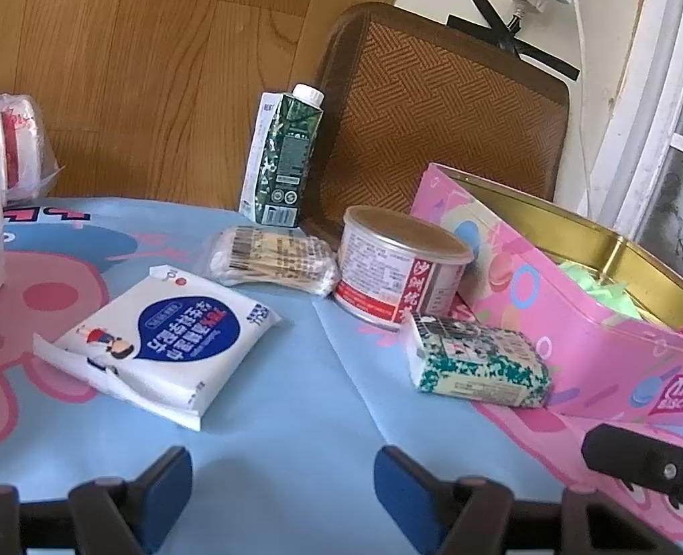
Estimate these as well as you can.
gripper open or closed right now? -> The gripper is open.
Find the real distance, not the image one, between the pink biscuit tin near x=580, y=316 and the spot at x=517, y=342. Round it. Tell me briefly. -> Estimated: 4 centimetres.
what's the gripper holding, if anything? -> nothing
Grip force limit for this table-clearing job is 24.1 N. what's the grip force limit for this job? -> 24.1 N
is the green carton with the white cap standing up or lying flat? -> It's standing upright.
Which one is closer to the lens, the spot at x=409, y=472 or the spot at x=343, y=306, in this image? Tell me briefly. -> The spot at x=409, y=472 is in front.
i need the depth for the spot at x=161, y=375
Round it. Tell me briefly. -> Around 18 centimetres.
